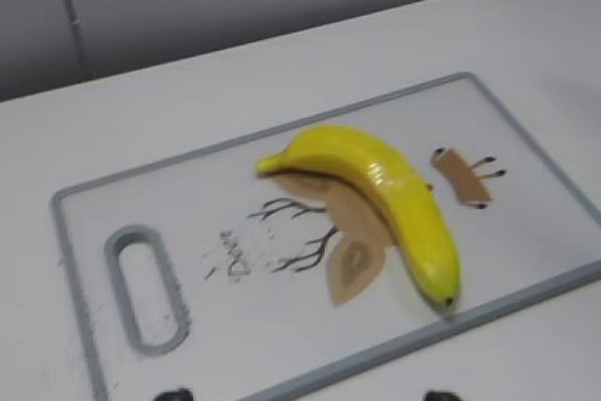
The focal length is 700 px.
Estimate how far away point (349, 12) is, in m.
0.681
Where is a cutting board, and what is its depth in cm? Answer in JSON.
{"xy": [199, 295], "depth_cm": 46.9}
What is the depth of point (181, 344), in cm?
44.7
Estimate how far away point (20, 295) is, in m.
0.483
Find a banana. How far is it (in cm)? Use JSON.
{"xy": [342, 152], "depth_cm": 49.4}
